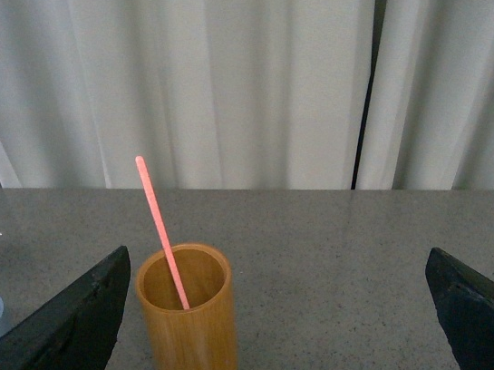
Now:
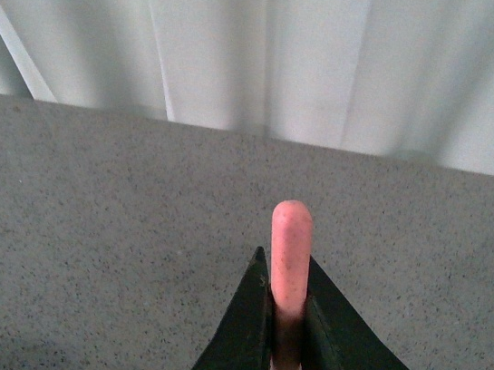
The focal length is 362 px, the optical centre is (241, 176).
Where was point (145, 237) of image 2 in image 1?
[96, 248]
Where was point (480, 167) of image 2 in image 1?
[305, 184]
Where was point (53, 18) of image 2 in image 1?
[27, 127]
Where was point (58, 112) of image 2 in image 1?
[24, 192]
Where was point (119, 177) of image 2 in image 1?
[74, 221]
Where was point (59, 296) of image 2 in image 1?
[40, 286]
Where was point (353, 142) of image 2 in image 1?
[229, 182]
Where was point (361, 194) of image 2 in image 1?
[235, 207]
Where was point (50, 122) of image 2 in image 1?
[18, 199]
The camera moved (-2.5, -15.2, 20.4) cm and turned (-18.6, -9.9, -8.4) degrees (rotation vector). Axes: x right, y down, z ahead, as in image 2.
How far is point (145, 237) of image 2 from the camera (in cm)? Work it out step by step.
Same point in image 1: (96, 248)
Lens distortion: small
Without the rotation = (96, 248) rotated by (18.6, 9.9, 8.4) degrees = (165, 112)
Parallax in y = 112 - 237 = -125 px
Pixels from centre = 112 - 176 = -64 px
Depth = (focal length × move down - pixels from centre × move ahead) / parallax = (362 × (-15.2) - (-64) × 20.4) / (-125) = (-5502.4 - (-1305.6)) / (-125) = -4196.8 / (-125) = 33.6 cm
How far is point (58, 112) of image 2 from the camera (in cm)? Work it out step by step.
Same point in image 1: (24, 192)
Lens distortion: small
Without the rotation = (24, 192) rotated by (18.6, 9.9, 8.4) degrees = (102, 48)
Parallax in y = 48 - 112 = -64 px
Pixels from centre = 48 - 176 = -128 px
Depth = (focal length × move down - pixels from centre × move ahead) / parallax = (362 × (-15.2) - (-128) × 20.4) / (-64) = (-5502.4 - (-2611.2)) / (-64) = -2891.2 / (-64) = 45.2 cm
